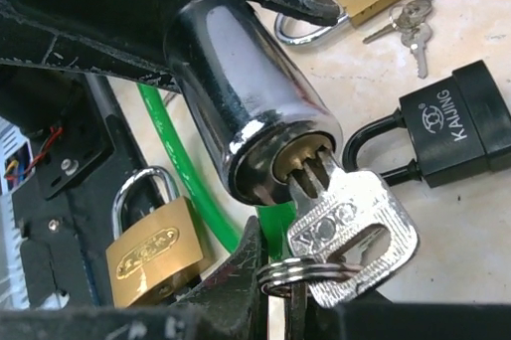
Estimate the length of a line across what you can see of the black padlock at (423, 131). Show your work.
Real size ≈ 5.1 cm
Edges: (408, 94), (444, 183)
Apparent size = √((444 - 408)² + (183 - 94)²) = 96 px
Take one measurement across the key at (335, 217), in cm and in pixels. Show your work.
Real size ≈ 2.1 cm
Edges: (303, 169), (379, 283)
Apparent size = √((379 - 303)² + (283 - 169)²) = 137 px
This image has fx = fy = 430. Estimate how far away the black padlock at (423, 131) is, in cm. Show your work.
Depth = focal length · real size / apparent size = 430 · 5.1 / 96 = 22.8 cm
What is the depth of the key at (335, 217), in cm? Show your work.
Depth = focal length · real size / apparent size = 430 · 2.1 / 137 = 6.6 cm
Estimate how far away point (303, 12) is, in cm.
9.5
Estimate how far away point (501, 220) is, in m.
0.205
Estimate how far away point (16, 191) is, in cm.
37.1
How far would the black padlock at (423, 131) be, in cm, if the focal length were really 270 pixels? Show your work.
Depth = focal length · real size / apparent size = 270 · 5.1 / 96 = 14.3 cm
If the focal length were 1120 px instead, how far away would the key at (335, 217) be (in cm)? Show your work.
Depth = focal length · real size / apparent size = 1120 · 2.1 / 137 = 17.2 cm
